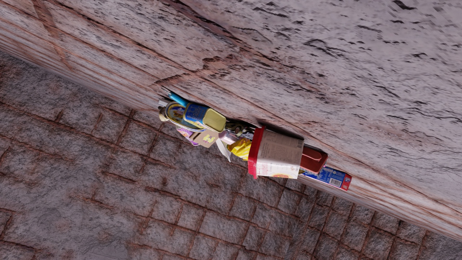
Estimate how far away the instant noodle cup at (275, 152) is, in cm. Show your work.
Opposite edges: (249, 152), (302, 152)
Physical size: about 13.3 cm
Size in pixels = 302 - 249 = 53 px
Focal length: about 330 px
Depth = focal length * physical size / size in pixels = 330 * 13.3 / 53 = 82.8 cm
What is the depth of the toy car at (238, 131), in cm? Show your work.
Opposite edges: (224, 128), (254, 132)
Physical size: about 8.6 cm
Size in pixels = sqrt((254 - 224)^2 + (132 - 128)^2) = 30 px
Depth = focal length * physical size / size in pixels = 330 * 8.6 / 30 = 94.6 cm
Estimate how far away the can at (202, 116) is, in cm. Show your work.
Opposite edges: (184, 111), (225, 123)
Physical size: about 12.6 cm
Size in pixels = sqrt((225 - 184)^2 + (123 - 111)^2) = 43 px
Depth = focal length * physical size / size in pixels = 330 * 12.6 / 43 = 96.7 cm
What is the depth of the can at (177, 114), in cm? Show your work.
Opposite edges: (165, 106), (204, 130)
Physical size: about 14.6 cm
Size in pixels = sqrt((204 - 165)^2 + (130 - 106)^2) = 46 px
Depth = focal length * physical size / size in pixels = 330 * 14.6 / 46 = 104.7 cm
